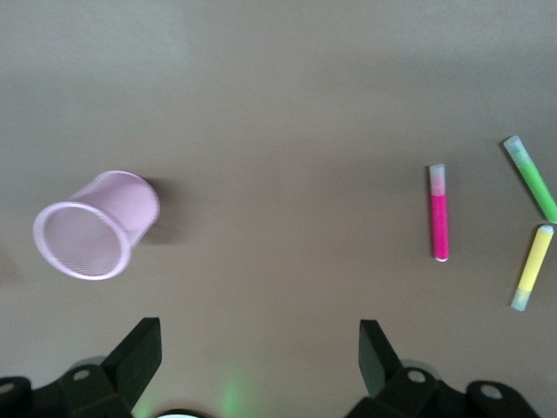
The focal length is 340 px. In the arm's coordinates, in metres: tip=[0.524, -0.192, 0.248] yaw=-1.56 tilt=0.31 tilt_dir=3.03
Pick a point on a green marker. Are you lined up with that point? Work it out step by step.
Green marker: at (526, 167)
Spot straight below the gripper: (280, 182)
Gap right in the image: about 0.276 m
Gap up in the image: about 0.019 m
Image right, in the arm's axes = (cos(yaw), sin(yaw)) = (cos(-1.56), sin(-1.56)) = (0.011, -1.000)
Image up, in the arm's axes = (-sin(yaw), cos(yaw)) = (1.000, 0.011)
Move = gap right * image right + gap up * image up = 0.276 * (0.011, -1.000) + 0.019 * (1.000, 0.011) = (0.022, -0.276) m
Goal = tip + move = (0.524, -0.192) + (0.022, -0.276) = (0.546, -0.468) m
Length of the move = sqrt(0.022^2 + (-0.276)^2) = 0.277 m
Lined up (within 0.02 m)? 0.277 >= 0.02, so no
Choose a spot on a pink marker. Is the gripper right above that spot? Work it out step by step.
Pink marker: at (439, 226)
Spot straight below the gripper: (280, 182)
Gap right in the image: about 0.193 m
Gap up in the image: about -0.055 m
Image right, in the arm's axes = (cos(yaw), sin(yaw)) = (cos(-1.56), sin(-1.56)) = (0.011, -1.000)
Image up, in the arm's axes = (-sin(yaw), cos(yaw)) = (1.000, 0.011)
Move = gap right * image right + gap up * image up = 0.193 * (0.011, -1.000) + (-0.055) * (1.000, 0.011) = (-0.053, -0.194) m
Goal = tip + move = (0.524, -0.192) + (-0.053, -0.194) = (0.471, -0.386) m
Length of the move = sqrt((-0.053)^2 + (-0.194)^2) = 0.201 m
Lined up (within 0.02 m)? 0.201 >= 0.02, so no
